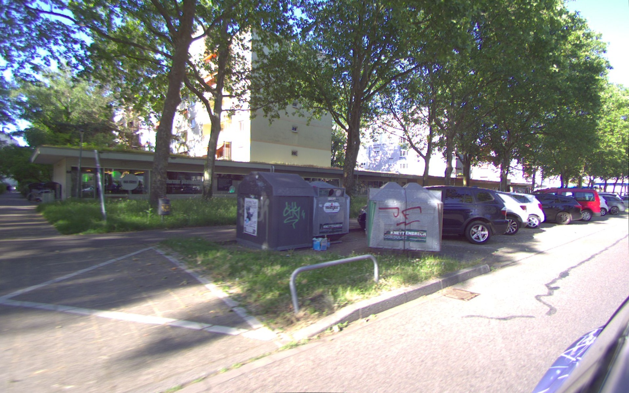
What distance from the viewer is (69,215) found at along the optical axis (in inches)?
412

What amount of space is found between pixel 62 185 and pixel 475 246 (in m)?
26.7

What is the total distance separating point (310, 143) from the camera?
39.4m

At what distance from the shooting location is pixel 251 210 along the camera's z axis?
25.6 ft

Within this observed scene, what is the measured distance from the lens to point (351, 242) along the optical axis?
28.7ft

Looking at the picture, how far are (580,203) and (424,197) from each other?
14483 mm

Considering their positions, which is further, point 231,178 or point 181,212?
point 231,178

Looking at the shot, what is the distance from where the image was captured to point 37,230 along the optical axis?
8.70 m

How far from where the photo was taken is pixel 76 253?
6.25m

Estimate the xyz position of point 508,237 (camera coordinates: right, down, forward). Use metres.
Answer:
(6.48, 1.40, 10.66)

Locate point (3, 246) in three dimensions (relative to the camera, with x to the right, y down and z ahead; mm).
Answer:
(-6118, 1033, 6485)

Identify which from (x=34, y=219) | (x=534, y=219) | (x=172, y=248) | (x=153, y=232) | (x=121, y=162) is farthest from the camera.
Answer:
(x=121, y=162)

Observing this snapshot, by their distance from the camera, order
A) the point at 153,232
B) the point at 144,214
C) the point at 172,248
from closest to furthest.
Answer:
1. the point at 172,248
2. the point at 153,232
3. the point at 144,214

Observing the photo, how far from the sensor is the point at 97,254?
616cm

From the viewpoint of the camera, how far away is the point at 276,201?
23.5ft

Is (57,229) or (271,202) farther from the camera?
(57,229)

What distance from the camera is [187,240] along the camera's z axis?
767 centimetres

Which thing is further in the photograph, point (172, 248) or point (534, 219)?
point (534, 219)

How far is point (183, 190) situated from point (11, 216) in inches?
777

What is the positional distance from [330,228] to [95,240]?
219 inches

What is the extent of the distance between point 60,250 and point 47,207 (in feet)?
31.2

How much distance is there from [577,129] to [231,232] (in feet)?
112

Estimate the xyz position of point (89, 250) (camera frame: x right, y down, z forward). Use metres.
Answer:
(-4.44, 1.12, 6.53)
